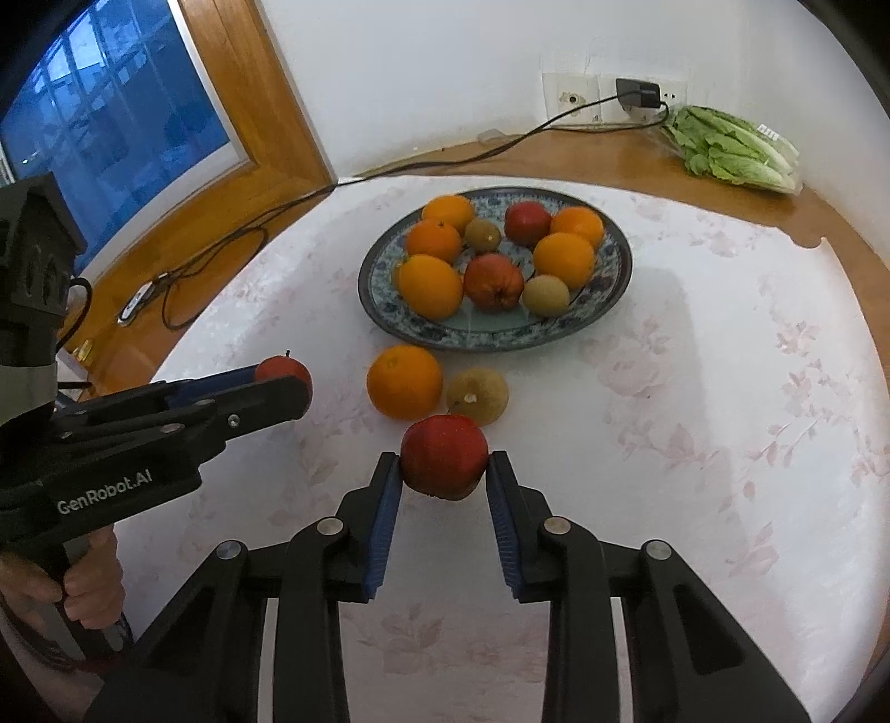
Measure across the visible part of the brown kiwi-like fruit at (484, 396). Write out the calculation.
Real span ≈ 2.6 cm
Opposite edges: (450, 381), (506, 406)
Apparent span = √((506 - 450)² + (406 - 381)²) = 61 px
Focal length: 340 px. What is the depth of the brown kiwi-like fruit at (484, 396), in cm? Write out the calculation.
Distance from the camera = focal length · real span / apparent span = 340 · 2.6 / 61 = 14.5 cm
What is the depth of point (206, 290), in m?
0.343
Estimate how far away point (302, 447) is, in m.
0.172
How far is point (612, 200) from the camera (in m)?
0.250
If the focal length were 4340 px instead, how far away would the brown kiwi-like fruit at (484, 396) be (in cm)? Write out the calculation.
Distance from the camera = focal length · real span / apparent span = 4340 · 2.6 / 61 = 185.0 cm
